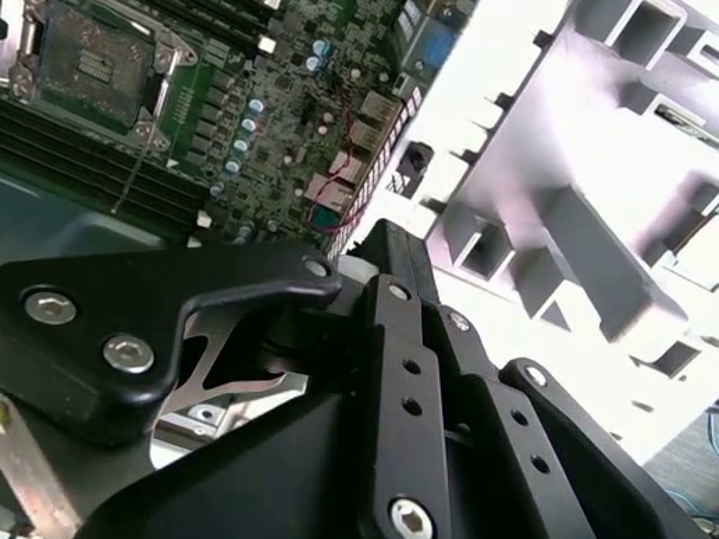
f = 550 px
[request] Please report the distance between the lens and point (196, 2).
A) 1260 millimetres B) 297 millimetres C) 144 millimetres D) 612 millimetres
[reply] B
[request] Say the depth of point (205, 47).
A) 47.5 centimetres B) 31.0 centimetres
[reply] B
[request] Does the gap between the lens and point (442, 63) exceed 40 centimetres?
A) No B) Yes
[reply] A
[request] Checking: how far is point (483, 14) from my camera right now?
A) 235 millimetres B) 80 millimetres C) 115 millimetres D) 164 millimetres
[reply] D
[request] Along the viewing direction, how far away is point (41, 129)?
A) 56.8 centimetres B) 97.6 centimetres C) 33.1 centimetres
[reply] C
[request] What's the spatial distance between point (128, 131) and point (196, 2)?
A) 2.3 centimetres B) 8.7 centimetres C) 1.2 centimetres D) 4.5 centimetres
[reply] B
